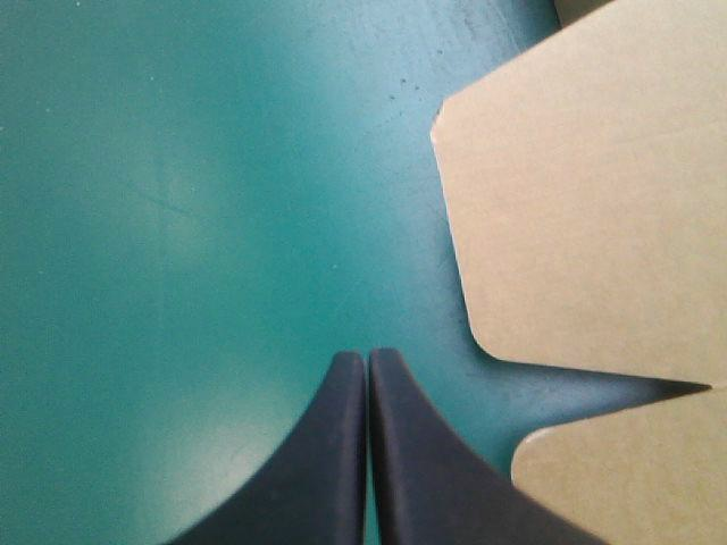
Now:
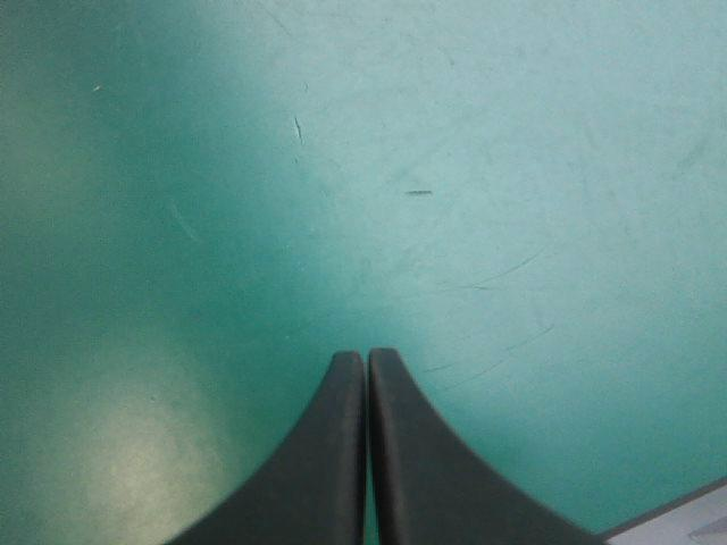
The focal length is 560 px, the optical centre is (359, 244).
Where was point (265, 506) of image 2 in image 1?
on the gripper
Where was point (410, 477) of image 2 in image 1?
on the gripper
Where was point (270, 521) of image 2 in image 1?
on the gripper
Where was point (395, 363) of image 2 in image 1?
on the gripper
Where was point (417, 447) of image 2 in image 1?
on the gripper
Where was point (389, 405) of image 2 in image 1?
on the gripper
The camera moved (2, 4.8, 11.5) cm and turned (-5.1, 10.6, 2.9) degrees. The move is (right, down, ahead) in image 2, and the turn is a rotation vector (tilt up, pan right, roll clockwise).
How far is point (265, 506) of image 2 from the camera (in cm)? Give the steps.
Match in image 1: it moves with the camera, so can't triangulate
Estimated depth ≈ 6.6 cm
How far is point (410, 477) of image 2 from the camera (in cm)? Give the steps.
Match in image 1: it moves with the camera, so can't triangulate
Estimated depth ≈ 7.2 cm
